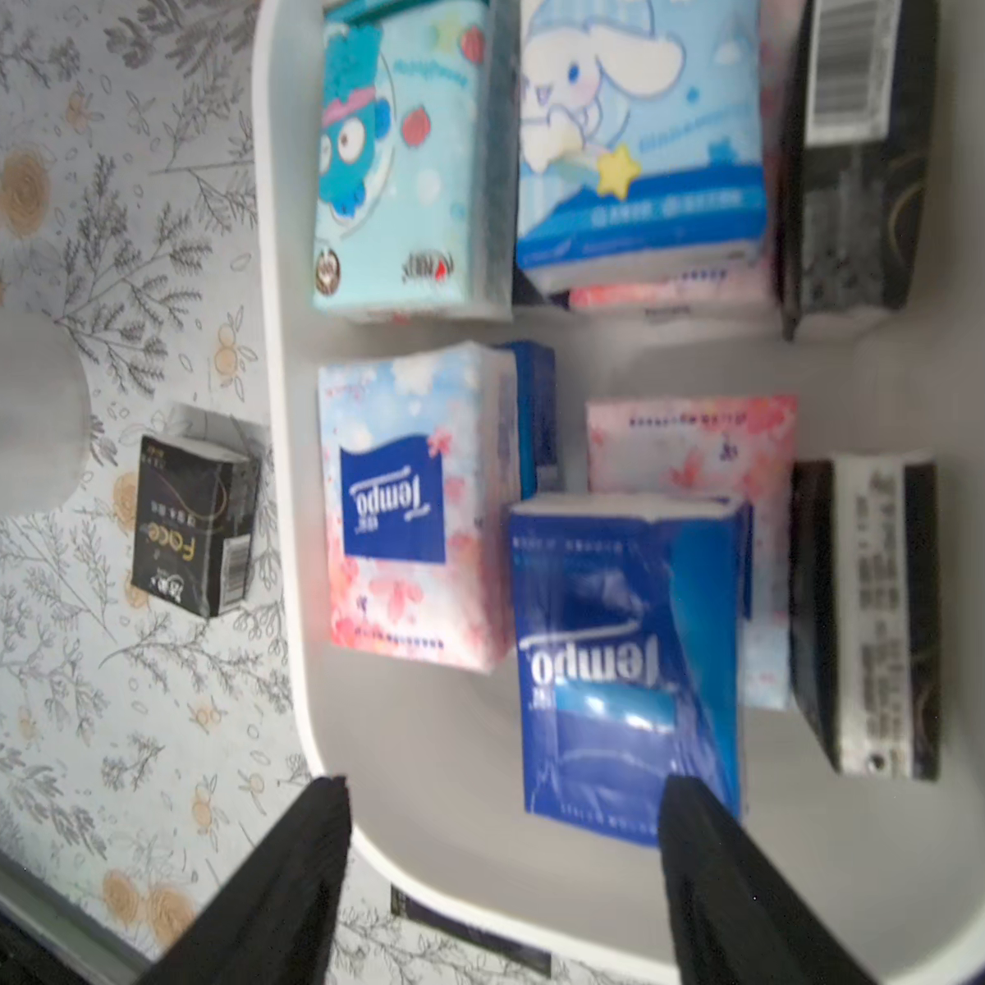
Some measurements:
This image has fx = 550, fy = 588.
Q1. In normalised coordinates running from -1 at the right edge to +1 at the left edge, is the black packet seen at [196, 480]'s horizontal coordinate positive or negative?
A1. positive

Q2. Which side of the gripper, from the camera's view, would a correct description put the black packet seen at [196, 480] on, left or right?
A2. left

